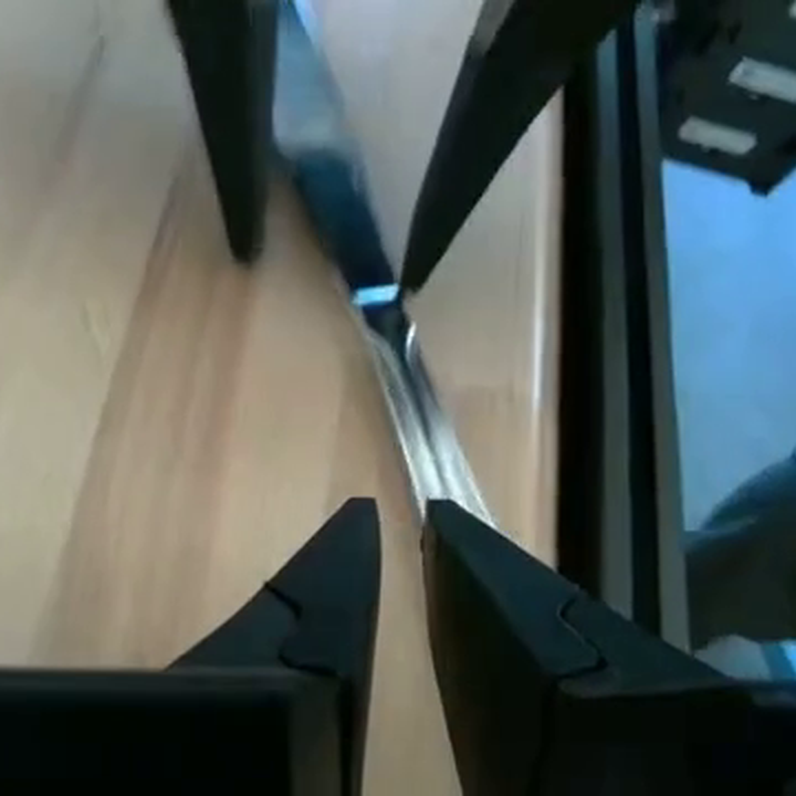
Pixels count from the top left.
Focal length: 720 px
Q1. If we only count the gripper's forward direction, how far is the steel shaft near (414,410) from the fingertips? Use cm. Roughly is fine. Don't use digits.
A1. Five centimetres.

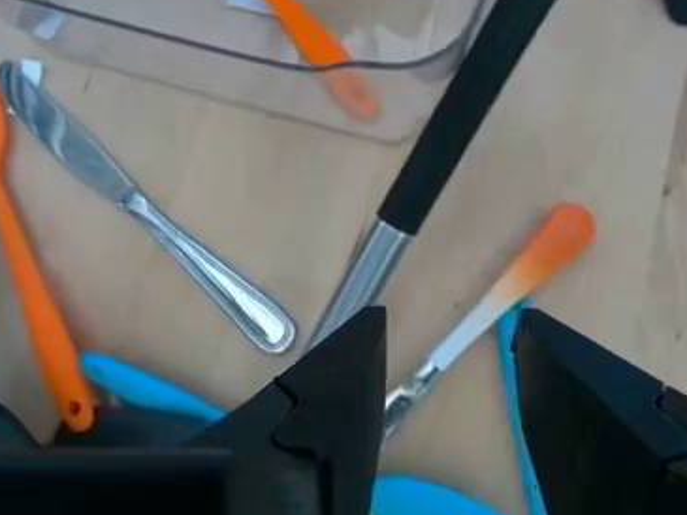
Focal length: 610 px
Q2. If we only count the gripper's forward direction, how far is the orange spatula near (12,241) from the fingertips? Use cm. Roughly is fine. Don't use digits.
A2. Eighteen centimetres.

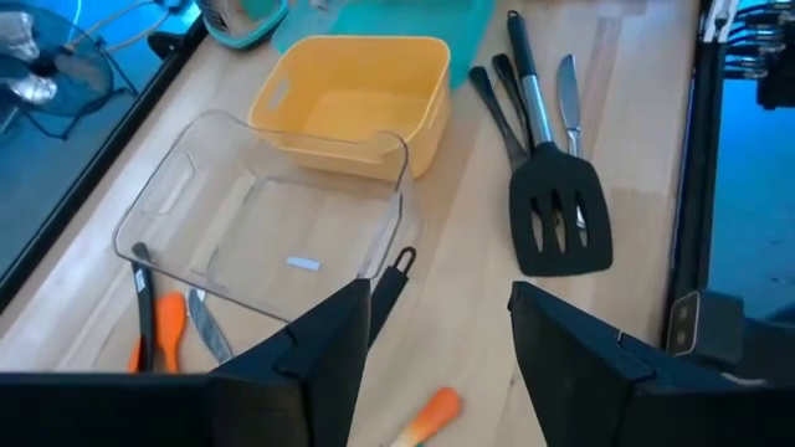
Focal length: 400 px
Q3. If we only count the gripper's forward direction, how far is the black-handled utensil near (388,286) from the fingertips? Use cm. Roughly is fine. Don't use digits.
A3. Sixteen centimetres.

